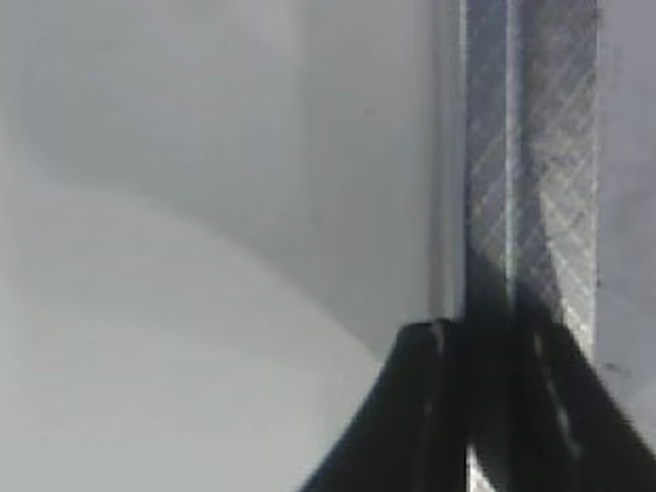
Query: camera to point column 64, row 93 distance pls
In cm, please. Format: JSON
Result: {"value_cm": 11.6}
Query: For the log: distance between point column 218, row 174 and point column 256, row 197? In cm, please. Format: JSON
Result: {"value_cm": 0.5}
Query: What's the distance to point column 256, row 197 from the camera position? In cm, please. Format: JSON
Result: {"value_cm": 12.1}
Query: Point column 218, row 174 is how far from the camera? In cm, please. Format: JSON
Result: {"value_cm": 12.0}
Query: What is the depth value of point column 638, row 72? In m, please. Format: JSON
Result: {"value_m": 0.108}
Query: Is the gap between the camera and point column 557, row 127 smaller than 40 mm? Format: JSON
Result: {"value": false}
